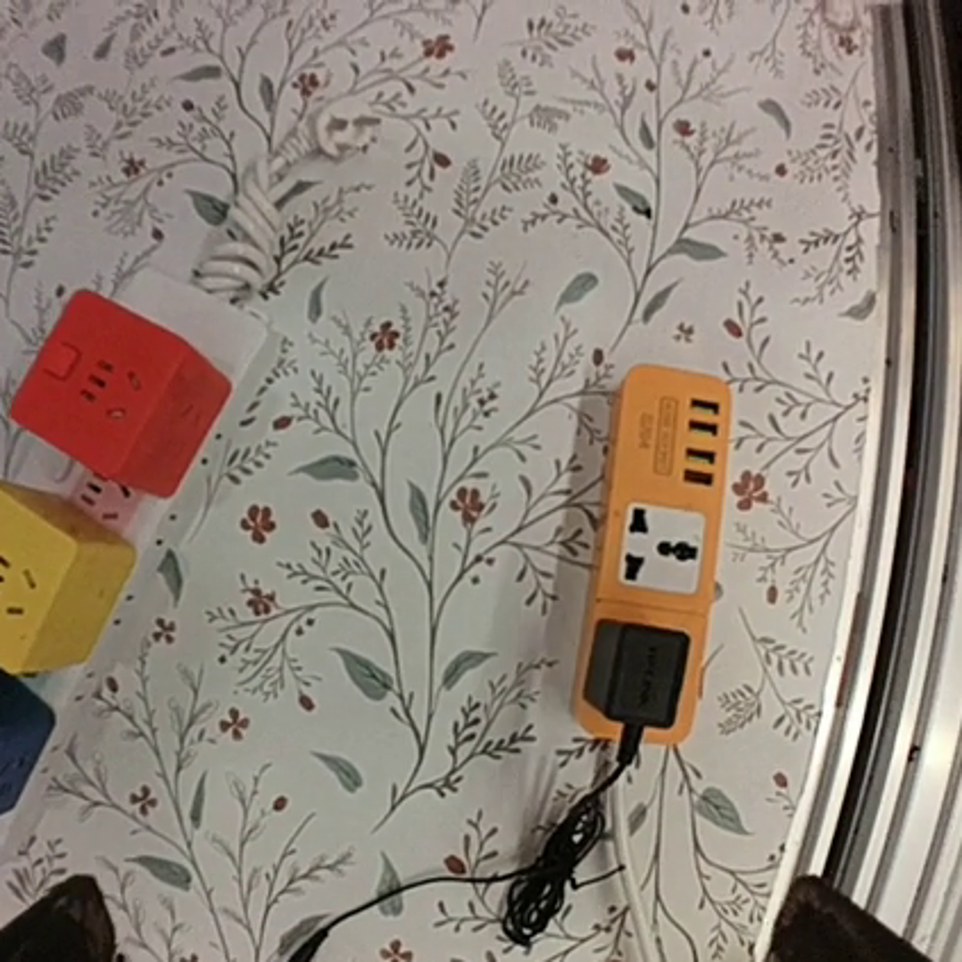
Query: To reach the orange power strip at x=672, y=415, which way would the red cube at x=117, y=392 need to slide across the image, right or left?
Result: right
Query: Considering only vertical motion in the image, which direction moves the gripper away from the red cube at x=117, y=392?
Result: down
